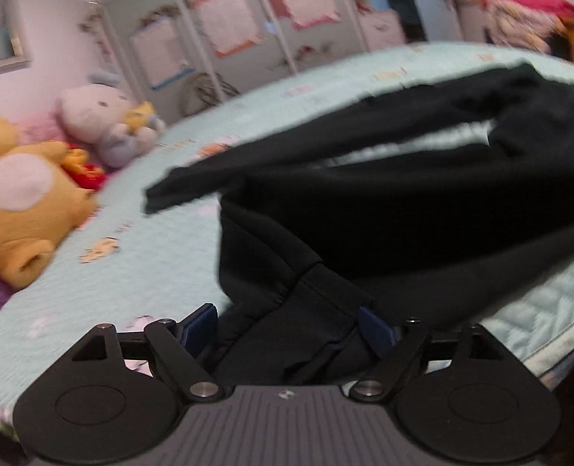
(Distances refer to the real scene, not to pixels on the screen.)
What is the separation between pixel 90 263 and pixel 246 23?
2.337 meters

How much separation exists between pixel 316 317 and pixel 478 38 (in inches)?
121.11

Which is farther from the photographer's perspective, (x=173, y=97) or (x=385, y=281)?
(x=173, y=97)

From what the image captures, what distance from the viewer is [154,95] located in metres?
2.102

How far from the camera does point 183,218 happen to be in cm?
38.7

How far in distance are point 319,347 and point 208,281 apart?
0.494 ft

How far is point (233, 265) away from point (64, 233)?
0.730m

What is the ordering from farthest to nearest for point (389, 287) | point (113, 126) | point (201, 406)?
point (113, 126)
point (389, 287)
point (201, 406)

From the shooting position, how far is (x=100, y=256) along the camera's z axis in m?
0.398

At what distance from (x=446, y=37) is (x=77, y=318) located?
11.364 feet

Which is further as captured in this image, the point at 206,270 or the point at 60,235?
the point at 60,235

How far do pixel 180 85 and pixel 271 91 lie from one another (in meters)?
1.369

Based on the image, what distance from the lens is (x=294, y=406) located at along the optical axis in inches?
2.15

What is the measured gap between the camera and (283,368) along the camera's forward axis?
128mm

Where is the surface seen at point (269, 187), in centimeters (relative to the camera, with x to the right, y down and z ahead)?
(-1.1, -2.9, 17.8)

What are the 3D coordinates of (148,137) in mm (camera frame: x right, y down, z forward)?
(-647, -449, 1142)

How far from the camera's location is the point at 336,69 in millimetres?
1257

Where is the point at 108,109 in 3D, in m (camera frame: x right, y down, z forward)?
(-0.833, -0.587, 1.025)

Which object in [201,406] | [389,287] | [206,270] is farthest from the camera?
[206,270]

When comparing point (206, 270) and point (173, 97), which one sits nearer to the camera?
point (206, 270)

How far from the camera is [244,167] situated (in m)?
0.399

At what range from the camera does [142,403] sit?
49 millimetres

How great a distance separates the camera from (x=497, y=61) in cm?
72.1
